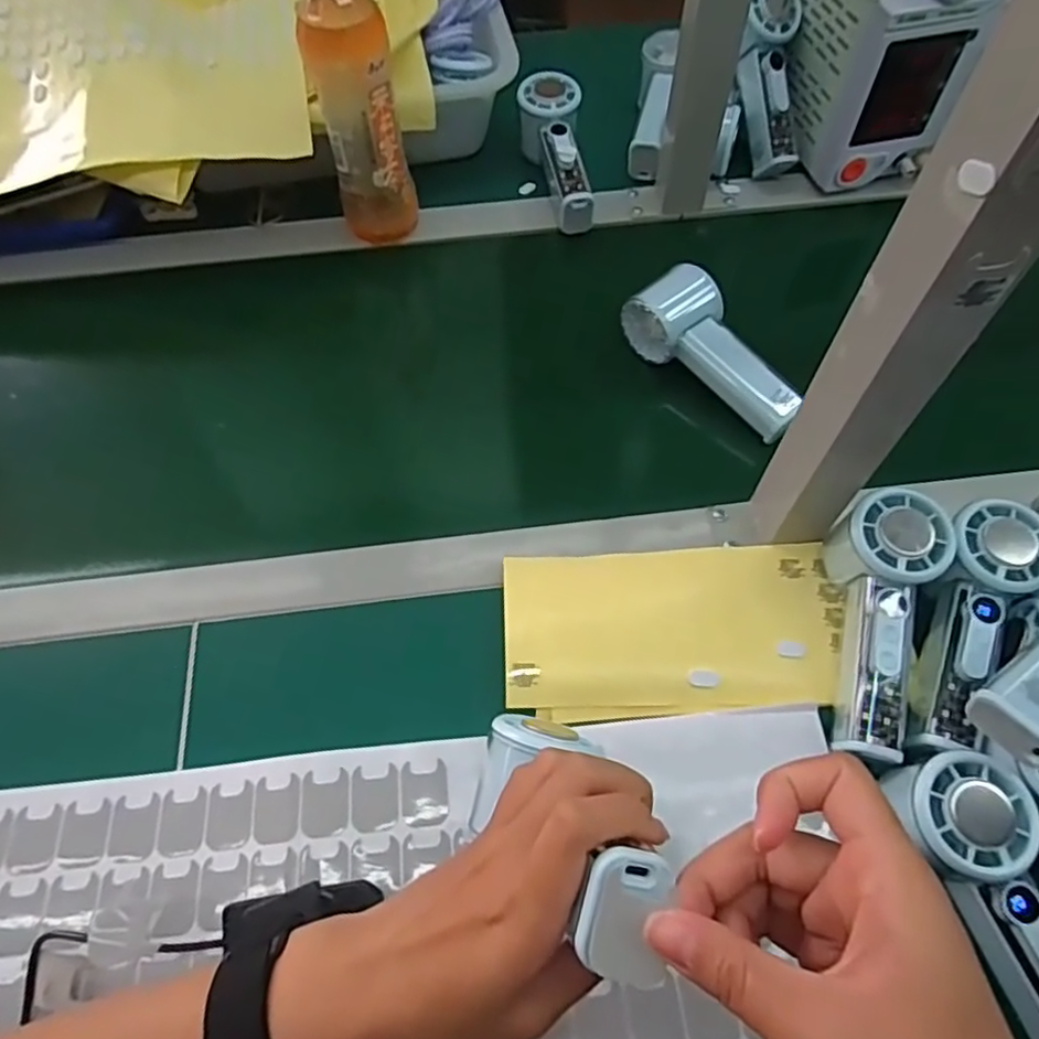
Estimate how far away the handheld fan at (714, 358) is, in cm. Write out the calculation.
Opposite edges: (651, 283), (771, 443)
Physical size ≈ 14.8 cm
Size in pixels = √((771 − 651)² + (443 − 283)²) = 200 px
Focal length ≈ 700 px
Depth = focal length × physical size ÷ size in pixels = 700 × 14.8 ÷ 200 = 51.8 cm
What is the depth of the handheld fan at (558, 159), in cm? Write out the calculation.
Opposite edges: (547, 70), (565, 234)
Physical size ≈ 15.2 cm
Size in pixels = √((565 − 547)² + (234 − 70)²) = 165 px
Depth = focal length × physical size ÷ size in pixels = 700 × 15.2 ÷ 165 = 64.5 cm
